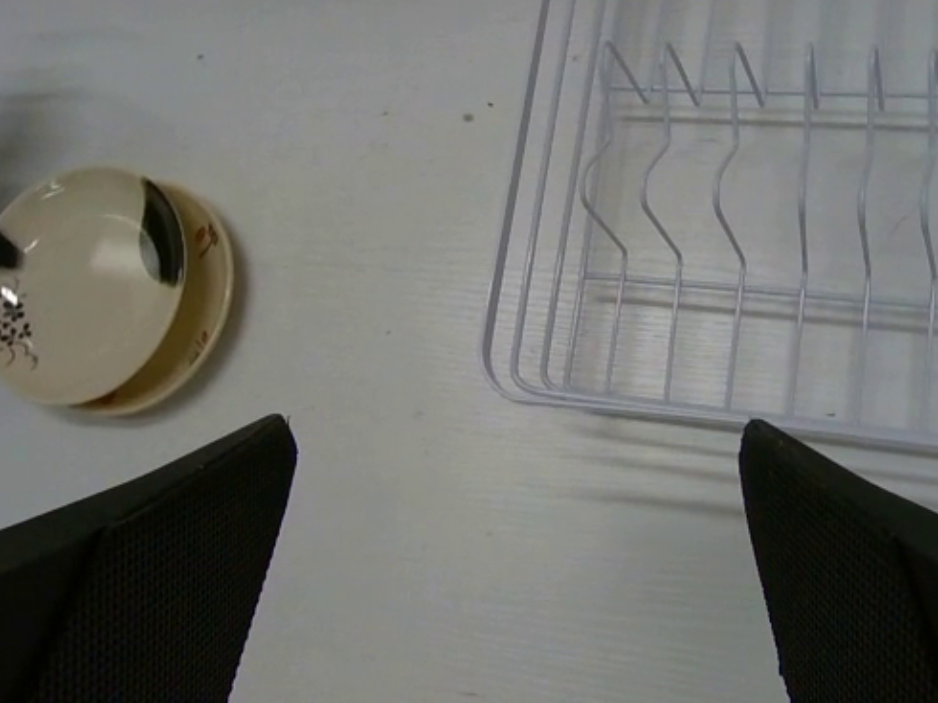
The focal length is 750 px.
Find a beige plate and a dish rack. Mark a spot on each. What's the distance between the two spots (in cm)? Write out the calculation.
Beige plate: pixel (66, 324), depth ~ 46.8 cm
Dish rack: pixel (837, 194), depth ~ 39.9 cm
Difference in the image plane ~ 46.3 cm
Depth difference = 46.8 - 39.9 = 6.9 cm
Straight-line distance = sqrt(difference in the image plane**2 + depth difference**2) = sqrt(46.3**2 + 6.9**2) = 46.8 cm
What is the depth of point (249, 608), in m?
0.128
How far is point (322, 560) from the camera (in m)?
0.418
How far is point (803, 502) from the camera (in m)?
0.113
